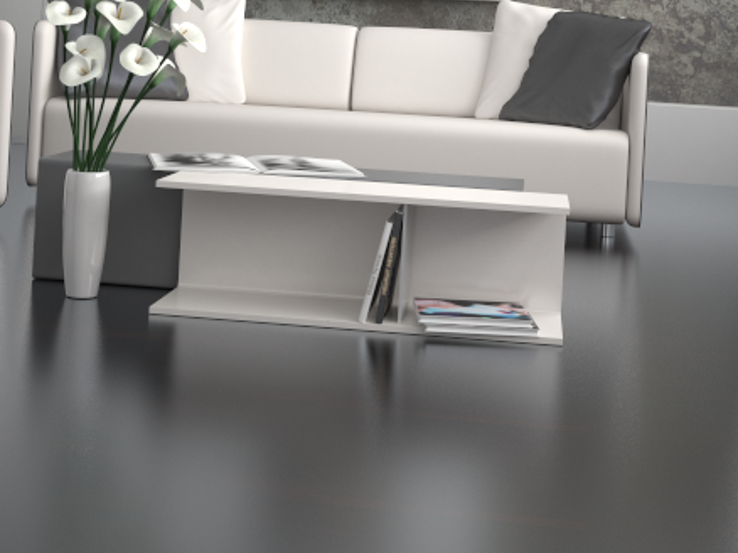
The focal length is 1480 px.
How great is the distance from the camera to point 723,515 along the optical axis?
7.64 ft

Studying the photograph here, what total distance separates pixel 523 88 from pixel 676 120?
7.06 ft

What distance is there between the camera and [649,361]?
335cm

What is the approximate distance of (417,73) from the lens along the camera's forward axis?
5810mm

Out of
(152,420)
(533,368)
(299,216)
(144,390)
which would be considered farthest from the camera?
(299,216)

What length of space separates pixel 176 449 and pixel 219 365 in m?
0.60

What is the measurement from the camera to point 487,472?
97.3 inches

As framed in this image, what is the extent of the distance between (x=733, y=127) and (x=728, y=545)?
552 cm

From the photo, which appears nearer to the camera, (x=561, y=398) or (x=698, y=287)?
(x=561, y=398)

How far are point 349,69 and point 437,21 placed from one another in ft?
6.95

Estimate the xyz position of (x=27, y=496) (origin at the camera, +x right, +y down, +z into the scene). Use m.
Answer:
(-0.49, 0.31, 2.23)

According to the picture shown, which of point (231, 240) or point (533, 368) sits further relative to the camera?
point (231, 240)

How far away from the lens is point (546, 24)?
18.7 feet

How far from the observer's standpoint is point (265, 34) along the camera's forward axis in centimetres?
590

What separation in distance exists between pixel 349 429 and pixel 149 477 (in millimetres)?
450

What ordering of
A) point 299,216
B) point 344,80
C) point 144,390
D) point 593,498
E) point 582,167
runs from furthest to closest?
point 344,80 → point 582,167 → point 299,216 → point 144,390 → point 593,498

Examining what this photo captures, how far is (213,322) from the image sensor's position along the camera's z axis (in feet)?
11.5

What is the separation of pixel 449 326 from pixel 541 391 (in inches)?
18.9

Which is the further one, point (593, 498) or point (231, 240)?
point (231, 240)

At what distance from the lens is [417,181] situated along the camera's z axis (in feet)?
12.5

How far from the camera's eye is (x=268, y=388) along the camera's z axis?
2927 millimetres

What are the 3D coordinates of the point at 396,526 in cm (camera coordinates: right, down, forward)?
(4, 35, 219)

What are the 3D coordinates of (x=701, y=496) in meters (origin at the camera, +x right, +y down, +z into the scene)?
(0.52, 0.34, 2.41)
